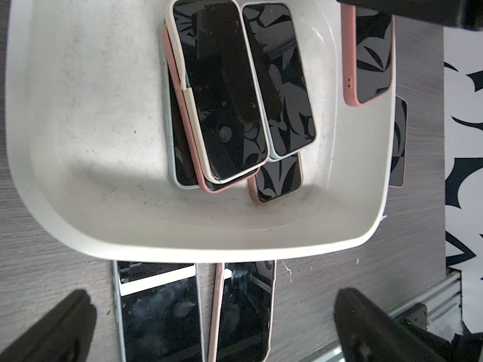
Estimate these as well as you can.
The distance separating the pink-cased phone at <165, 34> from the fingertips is 19.9 centimeters.
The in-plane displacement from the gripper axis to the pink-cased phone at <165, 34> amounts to 3.5 centimeters to the left and 7.8 centimeters up.
